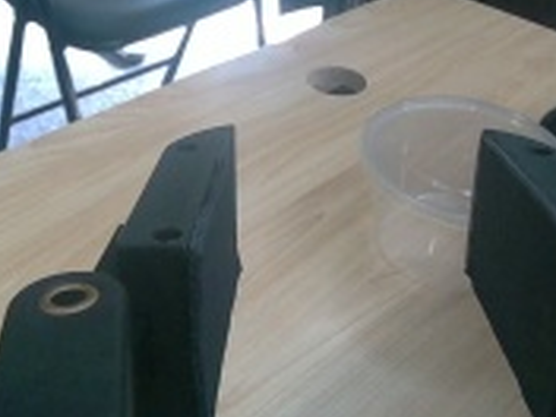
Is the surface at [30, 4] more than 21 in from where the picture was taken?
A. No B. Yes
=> B
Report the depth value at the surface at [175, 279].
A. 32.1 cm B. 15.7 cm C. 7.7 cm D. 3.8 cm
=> C
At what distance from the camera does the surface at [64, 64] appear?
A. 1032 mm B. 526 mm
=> A
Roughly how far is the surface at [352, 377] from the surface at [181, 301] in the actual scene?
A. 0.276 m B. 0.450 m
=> A
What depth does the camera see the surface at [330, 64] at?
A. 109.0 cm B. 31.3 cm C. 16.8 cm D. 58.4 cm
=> D
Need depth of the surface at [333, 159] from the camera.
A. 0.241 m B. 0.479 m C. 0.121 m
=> B
